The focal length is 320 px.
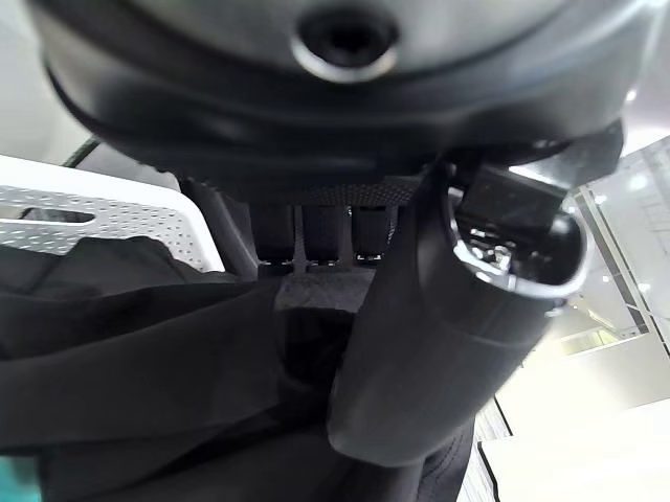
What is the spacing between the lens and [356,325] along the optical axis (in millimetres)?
78

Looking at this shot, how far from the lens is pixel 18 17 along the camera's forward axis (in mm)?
177

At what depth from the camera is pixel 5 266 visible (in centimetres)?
23.4

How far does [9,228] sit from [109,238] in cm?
6.9

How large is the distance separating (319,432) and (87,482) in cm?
7.7

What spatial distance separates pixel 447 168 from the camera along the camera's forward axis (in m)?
0.063

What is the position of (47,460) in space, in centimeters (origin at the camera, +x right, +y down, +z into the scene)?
(-9.7, 6.3, 10.0)

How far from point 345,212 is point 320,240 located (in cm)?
1.7

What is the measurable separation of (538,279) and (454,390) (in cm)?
2.8

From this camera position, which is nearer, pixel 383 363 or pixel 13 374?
pixel 383 363

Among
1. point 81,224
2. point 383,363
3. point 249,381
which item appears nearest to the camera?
point 383,363

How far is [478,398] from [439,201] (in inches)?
1.66

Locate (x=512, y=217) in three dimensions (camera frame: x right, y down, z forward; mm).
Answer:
(31, -9, 60)

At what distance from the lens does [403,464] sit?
0.084 m

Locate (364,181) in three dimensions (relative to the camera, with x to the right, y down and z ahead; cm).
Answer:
(0.3, -1.9, 7.4)

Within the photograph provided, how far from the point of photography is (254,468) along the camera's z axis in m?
0.096

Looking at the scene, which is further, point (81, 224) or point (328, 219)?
point (81, 224)

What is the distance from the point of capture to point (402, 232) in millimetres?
64

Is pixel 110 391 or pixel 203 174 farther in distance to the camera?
pixel 110 391

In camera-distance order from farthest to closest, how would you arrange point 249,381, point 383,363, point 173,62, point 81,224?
point 81,224
point 249,381
point 383,363
point 173,62

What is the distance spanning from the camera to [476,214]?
6.0 centimetres

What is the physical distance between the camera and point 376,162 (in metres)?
0.064

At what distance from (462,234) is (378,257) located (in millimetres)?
68
